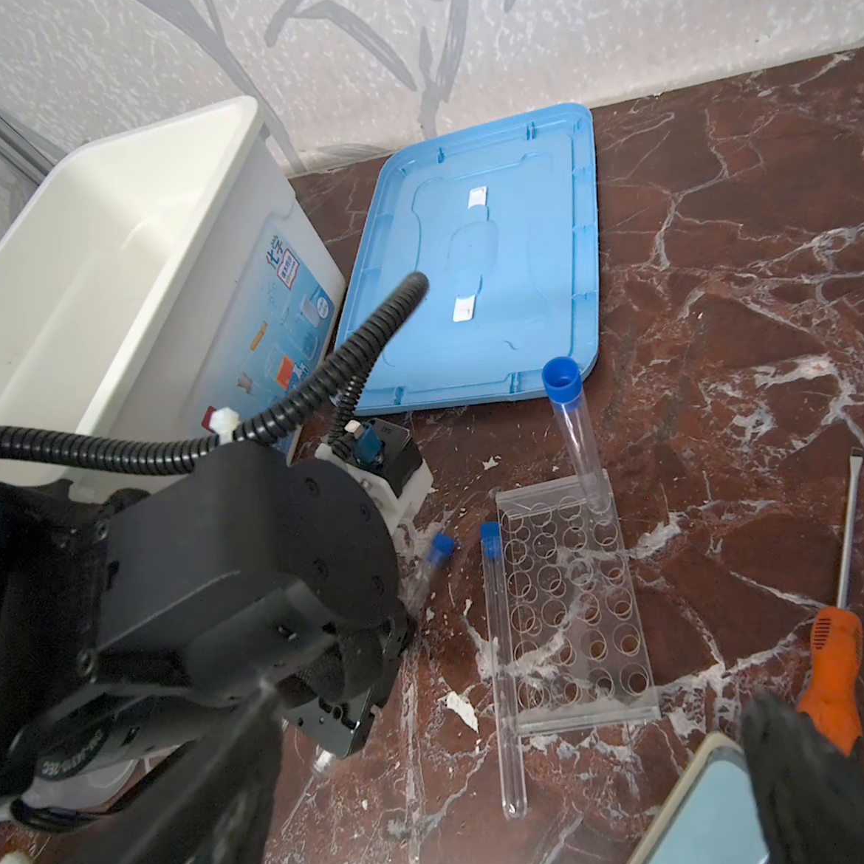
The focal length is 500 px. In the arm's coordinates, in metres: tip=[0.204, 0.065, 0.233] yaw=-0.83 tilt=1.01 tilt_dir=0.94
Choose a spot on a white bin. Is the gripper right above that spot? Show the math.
White bin: pixel (148, 305)
Spot straight below the gripper: (625, 722)
Gap right in the image: about -0.241 m
Gap up in the image: about 0.211 m
Image right, in the arm's axes = (cos(yaw), sin(yaw)) = (cos(-0.83), sin(-0.83)) = (0.675, -0.738)
Image up, in the arm's axes = (-sin(yaw), cos(yaw)) = (0.738, 0.675)
Move = gap right * image right + gap up * image up = -0.241 * (0.675, -0.738) + 0.211 * (0.738, 0.675) = (-0.007, 0.320) m
New position = tip + move = (0.204, 0.065) + (-0.007, 0.320) = (0.197, 0.385) m
Distance to move = sqrt((-0.007)^2 + 0.320^2) = 0.320 m
Lined up (within 0.02 m)? 0.320 >= 0.02, so no
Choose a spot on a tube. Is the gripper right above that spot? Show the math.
Tube: pixel (561, 370)
Spot straight below the gripper: (625, 722)
Gap right in the image: about 0.005 m, ignoring height (the point only appears left of the landing spot because of the viewpoint)
Gap up in the image: about 0.121 m
Image right, in the arm's axes = (cos(yaw), sin(yaw)) = (cos(-0.83), sin(-0.83)) = (0.675, -0.738)
Image up, in the arm's axes = (-sin(yaw), cos(yaw)) = (0.738, 0.675)
Move = gap right * image right + gap up * image up = 0.005 * (0.675, -0.738) + 0.121 * (0.738, 0.675) = (0.093, 0.078) m
New position = tip + move = (0.204, 0.065) + (0.093, 0.078) = (0.297, 0.143) m
Distance to move = sqrt(0.093^2 + 0.078^2) = 0.121 m
Lined up (within 0.02 m)? 0.121 >= 0.02, so no
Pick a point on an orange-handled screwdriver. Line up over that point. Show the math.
Orange-handled screwdriver: pixel (837, 637)
Spot straight below the gripper: (625, 722)
Gap right in the image: about 0.115 m
Gap up in the image: about 0.035 m
Image right, in the arm's axes = (cos(yaw), sin(yaw)) = (cos(-0.83), sin(-0.83)) = (0.675, -0.738)
Image up, in the arm's axes = (-sin(yaw), cos(yaw)) = (0.738, 0.675)
Move = gap right * image right + gap up * image up = 0.115 * (0.675, -0.738) + 0.035 * (0.738, 0.675) = (0.103, -0.061) m
New position = tip + move = (0.204, 0.065) + (0.103, -0.061) = (0.307, 0.004) m
Distance to move = sqrt(0.103^2 + (-0.061)^2) = 0.120 m
Lined up to begin with (within 0.02 m)? 0.120 >= 0.02, so no
